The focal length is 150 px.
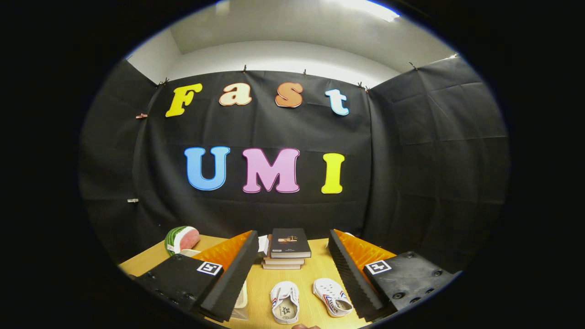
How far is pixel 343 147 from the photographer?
1056mm

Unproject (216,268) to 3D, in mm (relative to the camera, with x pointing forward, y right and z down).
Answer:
(61, -48, 68)

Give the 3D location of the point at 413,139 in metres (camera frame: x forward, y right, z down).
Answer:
(0.755, 0.782, -0.239)

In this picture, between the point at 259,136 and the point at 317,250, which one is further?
the point at 259,136

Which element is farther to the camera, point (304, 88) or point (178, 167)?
point (304, 88)

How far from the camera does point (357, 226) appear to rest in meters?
1.060

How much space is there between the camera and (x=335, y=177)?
3.372 feet

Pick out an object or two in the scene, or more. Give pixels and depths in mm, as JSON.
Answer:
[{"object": "watermelon slice", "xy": [182, 239], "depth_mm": 488}, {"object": "wooden table", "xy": [292, 278], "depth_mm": 429}]

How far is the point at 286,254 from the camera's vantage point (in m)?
0.489

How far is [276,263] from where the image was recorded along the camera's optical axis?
487mm

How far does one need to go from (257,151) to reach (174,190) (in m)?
0.685

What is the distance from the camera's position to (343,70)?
1.153 meters

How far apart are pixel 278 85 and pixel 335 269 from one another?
1.330 m

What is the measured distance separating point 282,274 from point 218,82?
1.412m

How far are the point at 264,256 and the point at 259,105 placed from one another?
0.995 metres

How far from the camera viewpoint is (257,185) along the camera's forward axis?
0.910m

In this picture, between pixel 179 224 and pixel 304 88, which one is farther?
pixel 304 88

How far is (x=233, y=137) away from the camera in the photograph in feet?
2.894
